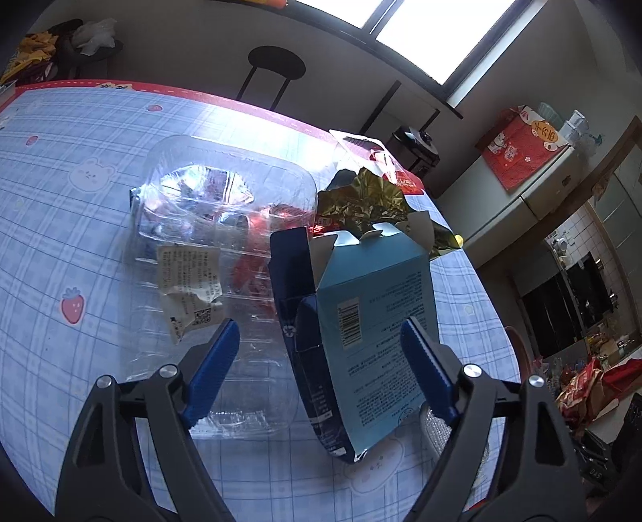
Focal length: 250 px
* **the spot at pixel (526,319) compared to the spot at pixel (523,156), nearer:** spot at pixel (523,156)
* **depth excess of the spot at pixel (369,123) over the spot at pixel (352,420) (centimetres):** 111
* **proximity winner the spot at pixel (138,226) vs the spot at pixel (249,76):** spot at pixel (138,226)
* **the spot at pixel (466,174) distance from lens (centimetres):** 147
* **distance between the spot at pixel (523,156) and the spot at pixel (526,319) (centimetres):** 238
